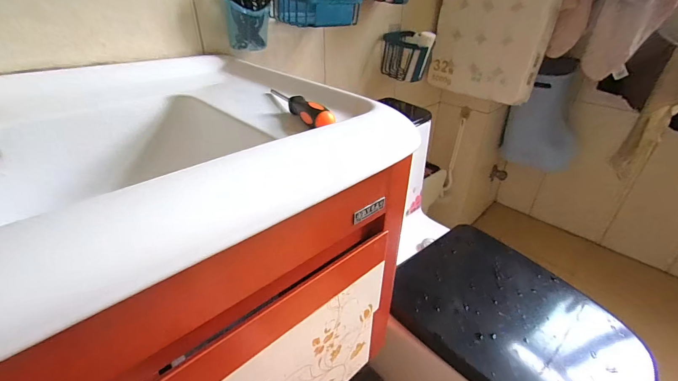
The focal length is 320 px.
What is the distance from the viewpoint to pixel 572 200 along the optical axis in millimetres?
1620

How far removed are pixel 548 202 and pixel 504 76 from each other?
1031 millimetres

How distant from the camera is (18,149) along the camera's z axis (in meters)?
0.41

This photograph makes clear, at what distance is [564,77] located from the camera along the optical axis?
1.34 m

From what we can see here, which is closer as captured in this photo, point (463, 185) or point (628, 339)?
point (628, 339)

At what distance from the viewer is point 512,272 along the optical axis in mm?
721

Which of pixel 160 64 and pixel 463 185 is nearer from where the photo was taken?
pixel 160 64

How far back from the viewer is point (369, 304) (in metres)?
0.46

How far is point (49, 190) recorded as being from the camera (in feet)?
1.39

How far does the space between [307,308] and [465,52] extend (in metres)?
1.00

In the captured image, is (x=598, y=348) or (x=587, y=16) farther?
(x=587, y=16)

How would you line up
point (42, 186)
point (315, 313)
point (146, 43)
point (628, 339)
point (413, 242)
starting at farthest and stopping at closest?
1. point (413, 242)
2. point (628, 339)
3. point (146, 43)
4. point (42, 186)
5. point (315, 313)

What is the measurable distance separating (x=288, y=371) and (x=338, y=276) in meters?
0.13

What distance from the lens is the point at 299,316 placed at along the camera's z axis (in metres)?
0.35

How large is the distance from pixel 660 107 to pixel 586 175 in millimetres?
649

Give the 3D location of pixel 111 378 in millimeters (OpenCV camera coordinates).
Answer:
(-160, 132, 227)

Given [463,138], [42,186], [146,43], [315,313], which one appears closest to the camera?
[315,313]

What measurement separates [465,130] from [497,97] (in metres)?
0.29

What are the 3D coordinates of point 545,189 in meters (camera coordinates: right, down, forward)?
(1.081, -0.003, 1.688)

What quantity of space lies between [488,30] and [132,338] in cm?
112.1

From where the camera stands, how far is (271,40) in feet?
2.30

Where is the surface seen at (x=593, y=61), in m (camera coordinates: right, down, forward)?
(0.794, -0.403, 1.007)

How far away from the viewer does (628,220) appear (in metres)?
1.53
